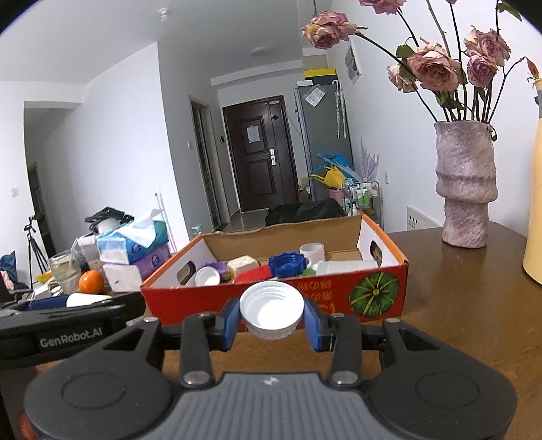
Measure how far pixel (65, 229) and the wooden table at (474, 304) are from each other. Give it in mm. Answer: 4485 mm
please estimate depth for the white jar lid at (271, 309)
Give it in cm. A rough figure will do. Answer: 14 cm
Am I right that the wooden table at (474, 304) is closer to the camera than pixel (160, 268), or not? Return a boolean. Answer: true
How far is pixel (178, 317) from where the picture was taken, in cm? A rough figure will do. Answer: 31 cm
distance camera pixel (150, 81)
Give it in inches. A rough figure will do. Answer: 88 in
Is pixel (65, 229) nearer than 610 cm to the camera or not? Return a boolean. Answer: true
